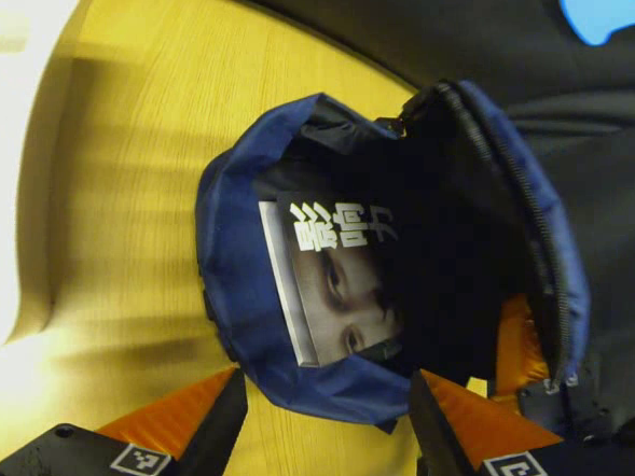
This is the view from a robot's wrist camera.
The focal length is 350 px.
**What's the range from the camera to the point at (454, 19)? No need to be exact. Reply in plain English.**
The picture puts the point at (454, 19) at a depth of 339 mm.

**From where this photo was taken, how far away is the wooden table located at (153, 167)? No need to be exact. Reply in plain English.**
The range from the camera to the wooden table located at (153, 167) is 259 mm.

**Between the point at (86, 311) and the point at (202, 351), what's closest to the camera? Reply in plain English.**
Of the point at (86, 311) and the point at (202, 351), nearest the camera position is the point at (86, 311).

